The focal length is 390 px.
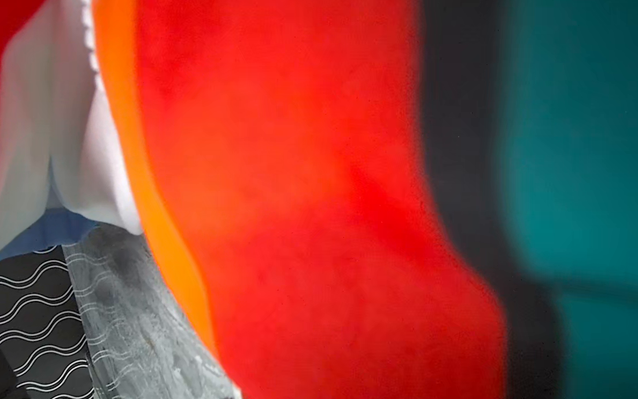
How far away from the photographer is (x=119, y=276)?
0.722 feet

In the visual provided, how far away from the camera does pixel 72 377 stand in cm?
56.6

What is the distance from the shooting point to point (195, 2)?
0.05 m

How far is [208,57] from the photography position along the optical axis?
0.05 m

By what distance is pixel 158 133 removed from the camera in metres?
0.05

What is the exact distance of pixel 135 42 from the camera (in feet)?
0.16

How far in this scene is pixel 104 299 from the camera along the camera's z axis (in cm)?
28.8

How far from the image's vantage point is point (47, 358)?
0.54 metres
